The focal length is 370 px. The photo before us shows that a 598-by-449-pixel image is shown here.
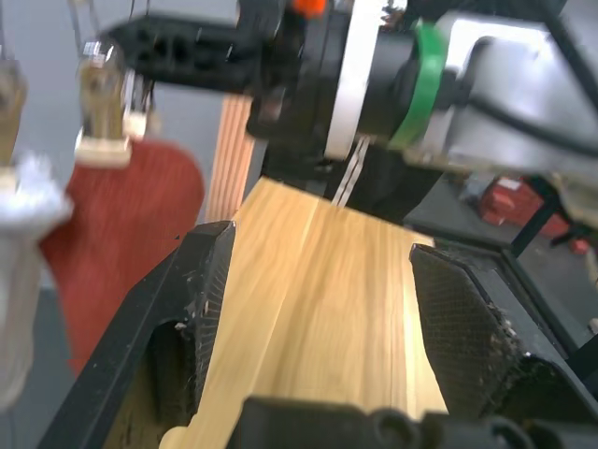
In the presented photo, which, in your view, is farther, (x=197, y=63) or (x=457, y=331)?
(x=197, y=63)

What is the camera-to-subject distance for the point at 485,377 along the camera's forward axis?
0.07 m

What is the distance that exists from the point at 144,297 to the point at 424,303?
6.7 centimetres

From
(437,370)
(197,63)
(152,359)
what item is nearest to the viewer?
(152,359)

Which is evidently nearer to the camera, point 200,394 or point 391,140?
point 200,394

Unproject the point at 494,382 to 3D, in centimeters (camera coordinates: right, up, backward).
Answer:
(3.5, -2.8, -6.5)

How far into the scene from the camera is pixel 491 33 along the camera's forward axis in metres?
0.13

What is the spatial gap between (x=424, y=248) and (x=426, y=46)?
0.260ft

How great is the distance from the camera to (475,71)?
135mm

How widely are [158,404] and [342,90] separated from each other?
0.12m

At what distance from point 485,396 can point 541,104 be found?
0.12 meters

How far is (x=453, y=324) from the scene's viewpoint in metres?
0.08

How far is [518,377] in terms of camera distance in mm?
62

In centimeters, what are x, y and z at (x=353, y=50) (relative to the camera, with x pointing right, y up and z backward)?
(2.0, 6.2, -13.1)

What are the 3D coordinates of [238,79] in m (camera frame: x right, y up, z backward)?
(-0.021, 0.052, -0.131)

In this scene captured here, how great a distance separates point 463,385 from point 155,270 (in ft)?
0.21

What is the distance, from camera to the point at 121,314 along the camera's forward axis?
0.208ft

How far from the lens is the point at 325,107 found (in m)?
0.14

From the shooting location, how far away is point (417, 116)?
0.463 ft

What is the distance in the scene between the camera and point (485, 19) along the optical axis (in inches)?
5.29

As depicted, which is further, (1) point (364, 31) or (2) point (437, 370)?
(1) point (364, 31)

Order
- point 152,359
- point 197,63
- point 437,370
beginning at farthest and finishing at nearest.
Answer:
point 197,63
point 437,370
point 152,359
